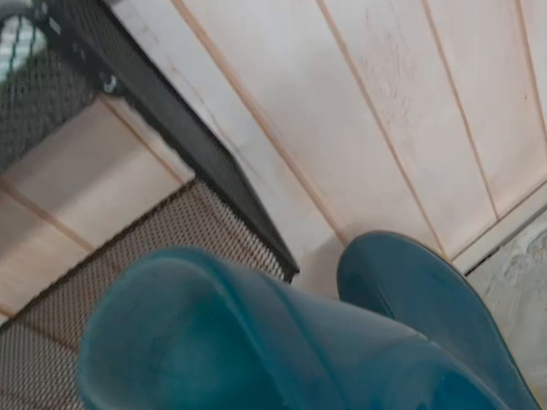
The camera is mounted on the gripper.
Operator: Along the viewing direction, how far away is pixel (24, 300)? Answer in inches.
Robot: about 14.3 inches
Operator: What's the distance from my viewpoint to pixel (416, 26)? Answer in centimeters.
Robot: about 34.7 centimeters
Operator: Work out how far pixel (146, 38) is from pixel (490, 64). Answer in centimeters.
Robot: about 25.4 centimeters
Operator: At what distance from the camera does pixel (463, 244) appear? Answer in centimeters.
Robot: about 46.8 centimeters
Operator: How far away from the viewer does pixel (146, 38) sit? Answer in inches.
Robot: about 12.1 inches
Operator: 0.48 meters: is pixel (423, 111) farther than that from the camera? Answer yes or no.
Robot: no
